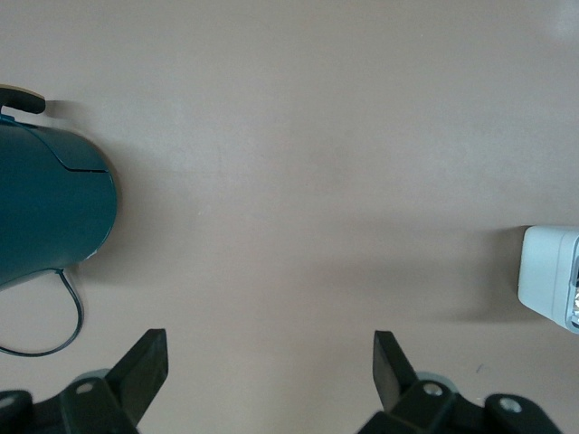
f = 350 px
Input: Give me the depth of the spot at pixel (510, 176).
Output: Approx. 59.3 centimeters
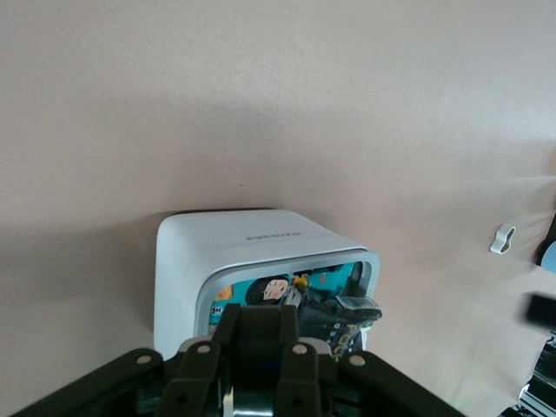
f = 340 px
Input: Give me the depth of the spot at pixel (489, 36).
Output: Approx. 43.9 centimeters
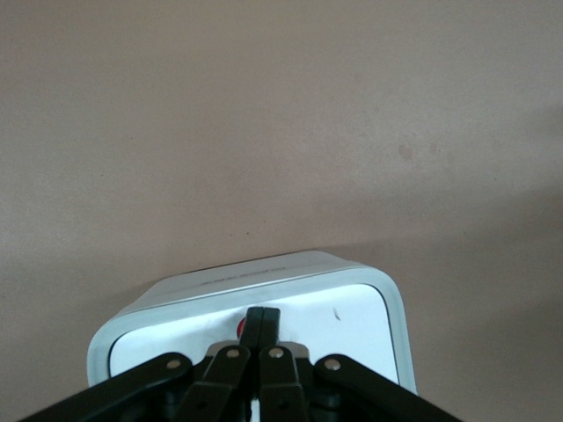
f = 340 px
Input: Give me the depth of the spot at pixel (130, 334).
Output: Approx. 14.3 centimeters
